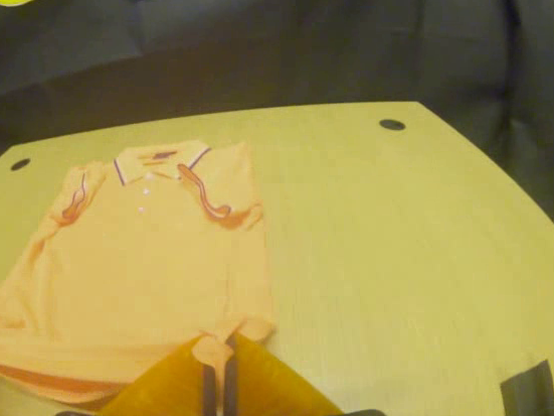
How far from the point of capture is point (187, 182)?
46.2 cm

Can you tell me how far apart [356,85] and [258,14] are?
293mm

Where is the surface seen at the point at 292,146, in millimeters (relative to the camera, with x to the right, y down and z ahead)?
(28, -120, 549)

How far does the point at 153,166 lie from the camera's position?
1.637 feet

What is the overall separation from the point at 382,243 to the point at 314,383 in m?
0.193

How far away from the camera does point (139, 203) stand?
1.400 ft

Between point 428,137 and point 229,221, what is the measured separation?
428mm

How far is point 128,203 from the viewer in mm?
427

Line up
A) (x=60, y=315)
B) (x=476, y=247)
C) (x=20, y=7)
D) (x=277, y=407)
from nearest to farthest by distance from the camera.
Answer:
1. (x=277, y=407)
2. (x=60, y=315)
3. (x=476, y=247)
4. (x=20, y=7)

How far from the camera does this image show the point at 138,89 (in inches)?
25.83

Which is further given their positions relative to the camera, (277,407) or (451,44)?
(451,44)

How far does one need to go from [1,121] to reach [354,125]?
3.074 feet

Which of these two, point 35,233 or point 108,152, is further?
point 108,152

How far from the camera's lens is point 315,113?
668mm

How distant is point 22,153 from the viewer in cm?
60.7

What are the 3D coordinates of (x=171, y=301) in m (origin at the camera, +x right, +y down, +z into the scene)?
(-0.103, 0.109, 0.299)

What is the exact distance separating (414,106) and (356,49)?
0.202 m

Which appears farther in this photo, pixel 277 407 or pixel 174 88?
pixel 174 88

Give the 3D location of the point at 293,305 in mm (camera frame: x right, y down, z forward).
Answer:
(18, 106, 299)

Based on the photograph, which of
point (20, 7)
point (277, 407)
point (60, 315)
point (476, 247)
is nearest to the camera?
point (277, 407)

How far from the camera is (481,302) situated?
282 millimetres

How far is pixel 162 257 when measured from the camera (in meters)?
0.347

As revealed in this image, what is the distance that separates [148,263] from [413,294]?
0.958 ft
